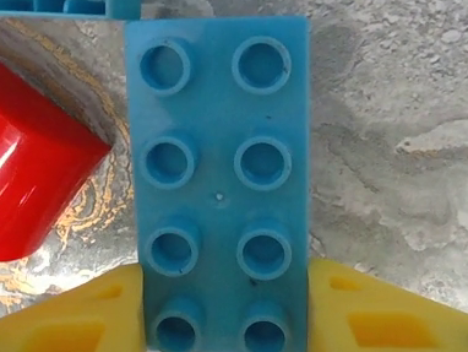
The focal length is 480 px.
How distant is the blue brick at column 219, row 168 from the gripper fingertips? 1.1 inches from the fingertips.
